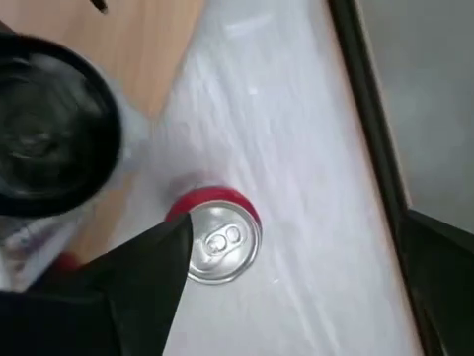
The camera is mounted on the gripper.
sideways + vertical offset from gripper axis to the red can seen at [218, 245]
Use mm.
left by 39 millimetres, down by 53 millimetres
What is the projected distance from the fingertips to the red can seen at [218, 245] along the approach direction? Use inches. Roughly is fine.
3 inches
